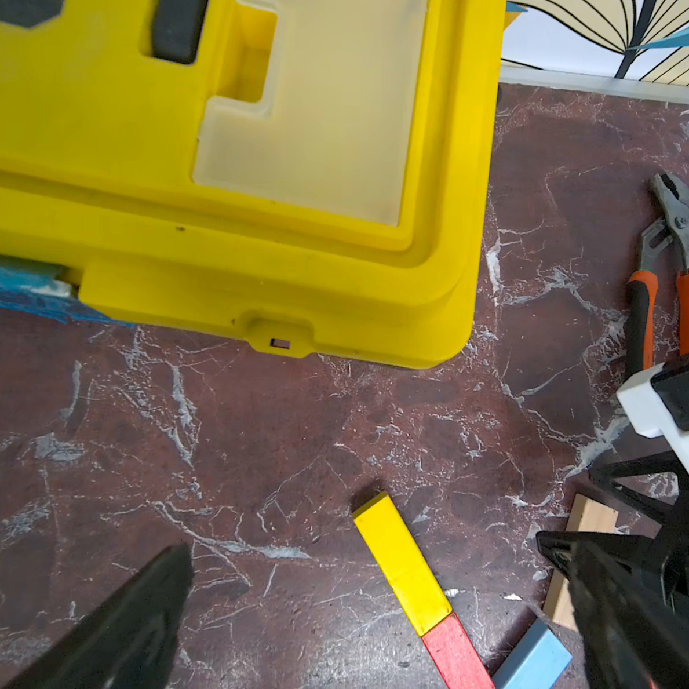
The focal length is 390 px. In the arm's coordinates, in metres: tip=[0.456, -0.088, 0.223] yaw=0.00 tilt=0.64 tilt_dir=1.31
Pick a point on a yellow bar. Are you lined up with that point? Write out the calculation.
Yellow bar: at (401, 560)
Going straight down, the gripper lands at: (328, 454)
Gap right in the picture ~ 0.052 m
Gap up in the picture ~ -0.069 m
Picture right, in the arm's axes = (cos(yaw), sin(yaw)) = (cos(0.00), sin(0.00)) = (1.000, 0.000)
Picture up, in the arm's axes = (-sin(yaw), cos(yaw)) = (0.000, 1.000)
Move = gap right * picture right + gap up * picture up = 0.052 * (1.000, 0.000) + (-0.069) * (0.000, 1.000) = (0.052, -0.069) m
New position = tip + move = (0.456, -0.088) + (0.052, -0.069) = (0.508, -0.157) m
Length of the move = sqrt(0.052**2 + (-0.069)**2) = 0.086 m
Lined up (within 0.02 m)? 0.086 >= 0.02, so no
